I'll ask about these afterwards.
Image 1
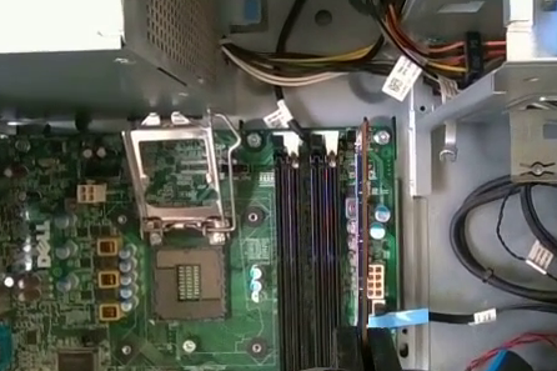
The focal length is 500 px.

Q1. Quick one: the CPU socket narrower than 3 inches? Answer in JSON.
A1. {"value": true}

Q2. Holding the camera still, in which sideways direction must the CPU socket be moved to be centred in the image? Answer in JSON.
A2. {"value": "right"}

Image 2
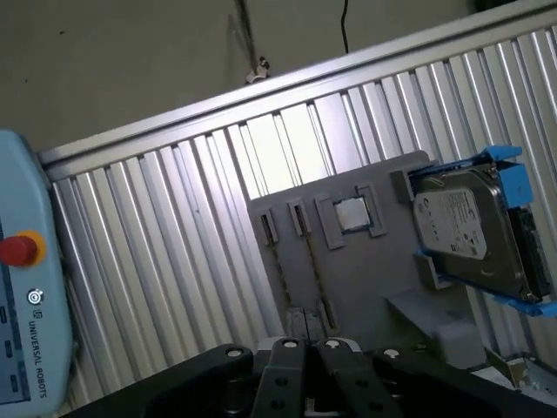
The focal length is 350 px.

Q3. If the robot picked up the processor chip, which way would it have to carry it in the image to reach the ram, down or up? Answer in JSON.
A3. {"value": "down"}

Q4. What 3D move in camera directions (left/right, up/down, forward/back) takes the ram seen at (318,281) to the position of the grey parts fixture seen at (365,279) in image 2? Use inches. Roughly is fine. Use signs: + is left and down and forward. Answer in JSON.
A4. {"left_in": -2, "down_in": 0, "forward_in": 0}

